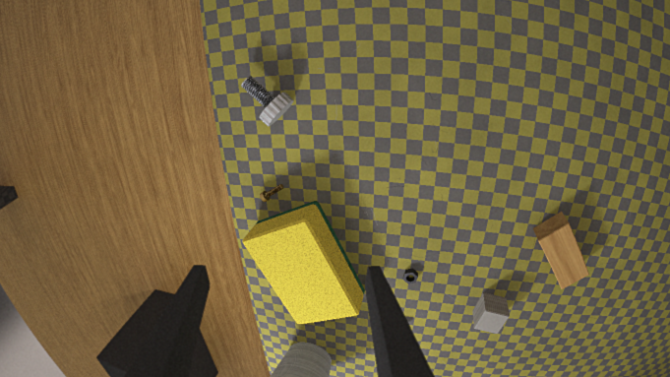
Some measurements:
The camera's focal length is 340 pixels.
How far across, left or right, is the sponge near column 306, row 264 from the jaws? Right: 0.008 m
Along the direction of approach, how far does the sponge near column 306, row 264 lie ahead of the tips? 0.110 m
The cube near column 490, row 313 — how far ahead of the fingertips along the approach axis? 0.065 m
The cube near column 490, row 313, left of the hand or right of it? Right
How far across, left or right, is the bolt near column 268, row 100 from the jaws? Left: 0.020 m
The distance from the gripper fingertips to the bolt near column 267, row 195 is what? 0.161 m
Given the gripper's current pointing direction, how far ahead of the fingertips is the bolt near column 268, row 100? 0.143 m
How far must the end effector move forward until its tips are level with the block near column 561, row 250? 0.061 m
